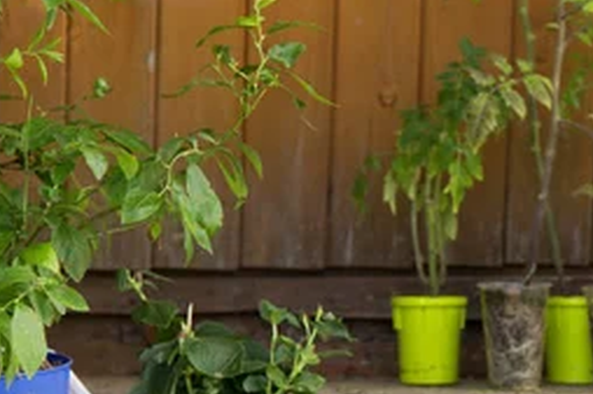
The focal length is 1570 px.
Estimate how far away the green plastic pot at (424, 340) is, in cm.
396.7
